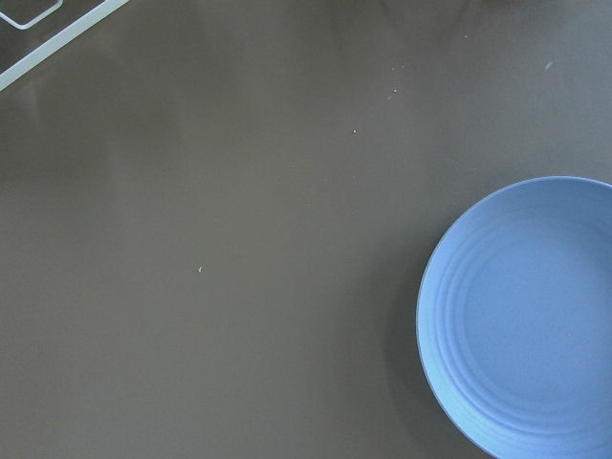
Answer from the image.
**Say the depth of the surface at (81, 247).**
14.5 in or so.

**I need to know: is the surface at (515, 53) over 40 in from the camera? Return a boolean.**
false

**Give the depth of the surface at (243, 299) relative to the camera.**
Maybe 14.4 in.

**Tell me how far into the scene the surface at (469, 47) sits, measured from the camera.**
It's about 15.0 in away.

**Estimate the camera's range to the surface at (527, 367).**
About 14.2 in.

**what is distance of the surface at (114, 43) to the camera**
Depth: 15.1 in.

**What's the 3D distance the surface at (469, 47) to the surface at (562, 284)?**
I'd say 8.4 in.

